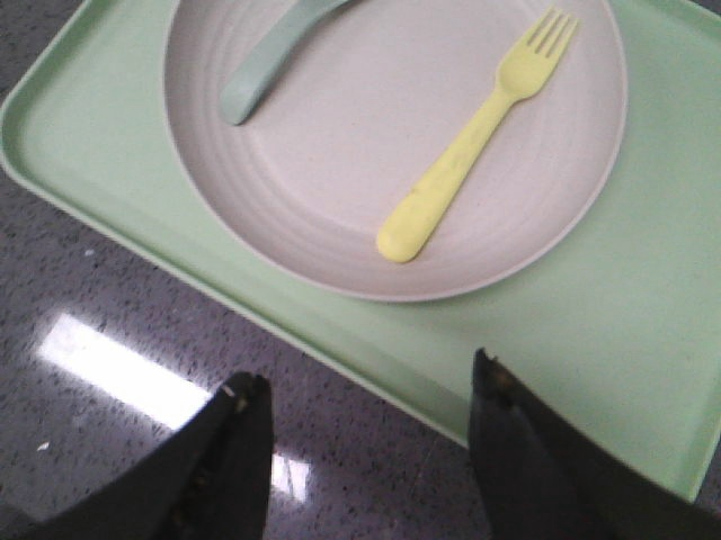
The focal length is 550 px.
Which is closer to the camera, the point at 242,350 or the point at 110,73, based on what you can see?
the point at 242,350

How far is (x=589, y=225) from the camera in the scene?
11.29 inches

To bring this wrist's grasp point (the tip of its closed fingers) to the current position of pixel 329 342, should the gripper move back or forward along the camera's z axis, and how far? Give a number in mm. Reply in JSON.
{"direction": "forward", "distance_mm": 149}

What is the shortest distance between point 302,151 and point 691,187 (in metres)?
0.204

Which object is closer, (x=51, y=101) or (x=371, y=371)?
(x=371, y=371)

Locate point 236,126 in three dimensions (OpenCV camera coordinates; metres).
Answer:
(-0.061, -0.066, 0.282)

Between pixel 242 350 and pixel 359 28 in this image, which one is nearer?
pixel 242 350

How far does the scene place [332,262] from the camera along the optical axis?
265 mm

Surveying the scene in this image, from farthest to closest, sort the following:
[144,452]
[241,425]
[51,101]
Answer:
[51,101] → [144,452] → [241,425]

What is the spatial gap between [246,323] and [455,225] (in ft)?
0.380

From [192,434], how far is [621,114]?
0.836 ft

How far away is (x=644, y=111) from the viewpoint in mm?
301

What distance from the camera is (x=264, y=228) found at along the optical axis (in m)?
0.263

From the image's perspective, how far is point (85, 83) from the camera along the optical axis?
11.43 inches

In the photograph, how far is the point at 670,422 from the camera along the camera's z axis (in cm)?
26.8

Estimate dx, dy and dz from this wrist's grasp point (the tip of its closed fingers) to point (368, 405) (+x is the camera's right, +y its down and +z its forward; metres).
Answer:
(0.003, 0.039, 0.150)

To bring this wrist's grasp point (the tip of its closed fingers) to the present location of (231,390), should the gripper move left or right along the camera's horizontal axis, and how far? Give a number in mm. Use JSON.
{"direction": "left", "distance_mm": 26}

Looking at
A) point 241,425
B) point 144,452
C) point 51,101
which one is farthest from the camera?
point 51,101

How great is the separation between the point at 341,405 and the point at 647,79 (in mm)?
239

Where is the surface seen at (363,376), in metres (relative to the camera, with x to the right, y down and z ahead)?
(0.003, 0.056, 0.262)

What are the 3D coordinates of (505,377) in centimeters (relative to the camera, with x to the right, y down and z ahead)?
(2.8, 2.3, 10.5)

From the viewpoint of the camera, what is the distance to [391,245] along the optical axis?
271 mm

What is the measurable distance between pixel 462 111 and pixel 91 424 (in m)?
0.239

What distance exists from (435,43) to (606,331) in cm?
17.4

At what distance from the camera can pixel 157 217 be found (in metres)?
0.277

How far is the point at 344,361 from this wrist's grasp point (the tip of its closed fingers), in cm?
14.9

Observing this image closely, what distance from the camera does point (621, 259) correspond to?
0.931 ft
